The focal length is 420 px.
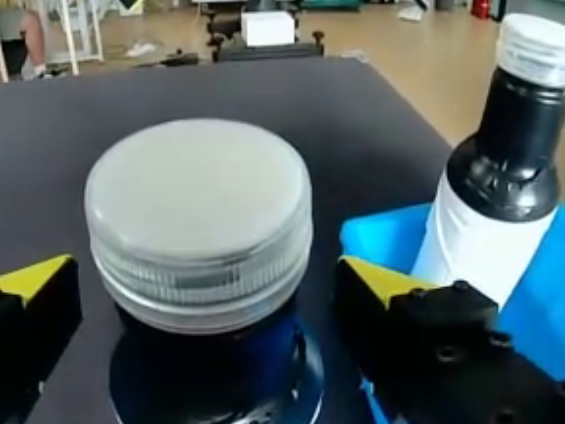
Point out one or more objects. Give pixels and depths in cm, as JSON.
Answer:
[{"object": "bottle", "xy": [201, 250], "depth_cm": 5.6}]

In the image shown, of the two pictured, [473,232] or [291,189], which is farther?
[473,232]

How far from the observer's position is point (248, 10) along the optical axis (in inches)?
91.34

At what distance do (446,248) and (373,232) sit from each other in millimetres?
59

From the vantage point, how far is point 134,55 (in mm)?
2564

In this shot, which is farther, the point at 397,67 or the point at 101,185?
the point at 397,67

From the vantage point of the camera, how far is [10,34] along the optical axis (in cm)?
190.3

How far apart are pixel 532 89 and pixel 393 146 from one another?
0.301m

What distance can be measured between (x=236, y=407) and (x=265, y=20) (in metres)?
2.446

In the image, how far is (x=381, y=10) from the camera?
355.9 centimetres

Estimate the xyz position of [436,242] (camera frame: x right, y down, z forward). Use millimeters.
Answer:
(78, 18, 203)

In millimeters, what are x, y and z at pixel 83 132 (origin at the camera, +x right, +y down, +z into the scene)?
(-231, -86, 438)

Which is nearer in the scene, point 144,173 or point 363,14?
point 144,173

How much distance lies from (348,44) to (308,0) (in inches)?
37.87

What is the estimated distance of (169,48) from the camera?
2665mm

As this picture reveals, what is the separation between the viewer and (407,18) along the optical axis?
3.354 m

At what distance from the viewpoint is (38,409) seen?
0.201m

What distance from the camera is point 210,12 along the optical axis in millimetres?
3090
